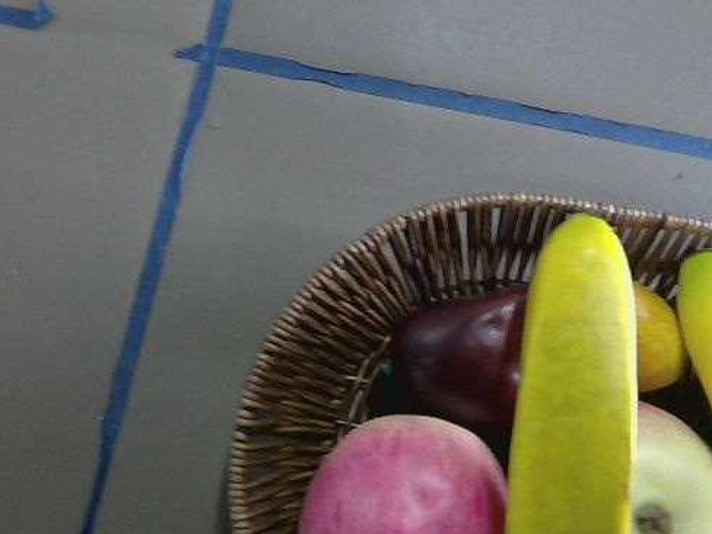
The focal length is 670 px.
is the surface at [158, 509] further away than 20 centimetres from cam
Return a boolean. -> true
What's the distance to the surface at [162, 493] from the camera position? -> 31.4 centimetres
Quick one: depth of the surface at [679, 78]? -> 34.9 centimetres
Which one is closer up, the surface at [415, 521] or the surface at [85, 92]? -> the surface at [415, 521]
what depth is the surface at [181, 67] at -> 34.5 centimetres
